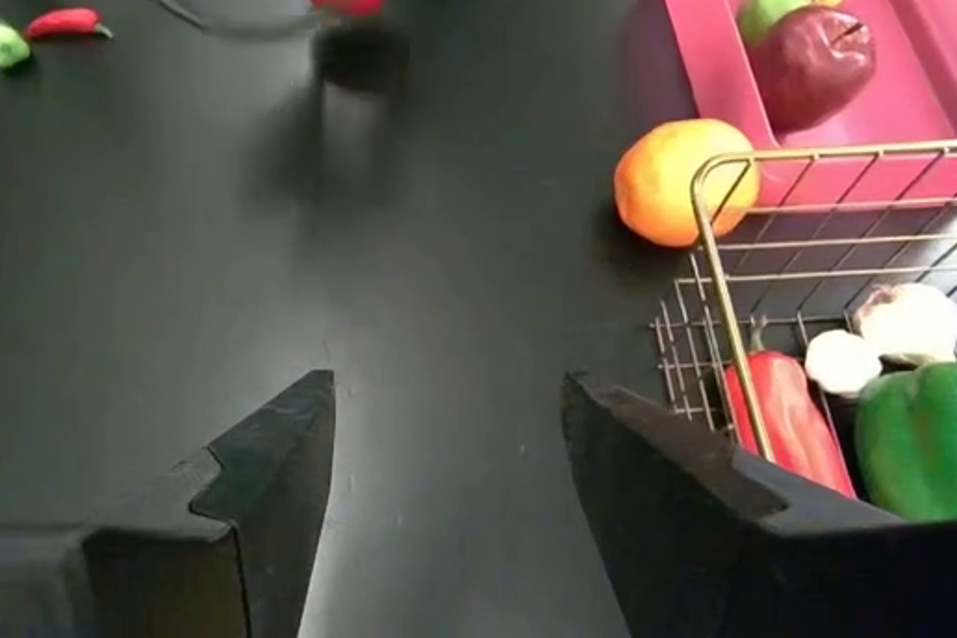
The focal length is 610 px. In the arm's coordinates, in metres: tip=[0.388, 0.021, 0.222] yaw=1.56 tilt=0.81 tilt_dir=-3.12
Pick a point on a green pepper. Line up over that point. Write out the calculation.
Green pepper: at (931, 408)
Going straight down, the gripper lands at: (440, 527)
Gap right in the picture ≈ 0.225 m
Gap up in the picture ≈ 0.044 m
Picture right, in the arm's axes = (cos(yaw), sin(yaw)) = (cos(1.56), sin(1.56)) = (0.011, 1.000)
Picture up, in the arm's axes = (-sin(yaw), cos(yaw)) = (-1.000, 0.011)
Move = gap right × picture right + gap up × picture up = 0.225 × (0.011, 1.000) + 0.044 × (-1.000, 0.011) = (-0.042, 0.225) m
Goal = tip + move = (0.388, 0.021) + (-0.042, 0.225) = (0.346, 0.246) m
Length of the move = √((-0.042)² + 0.225²) = 0.229 m
Lined up already (within 0.02 m)? 0.229 ≥ 0.02, so no
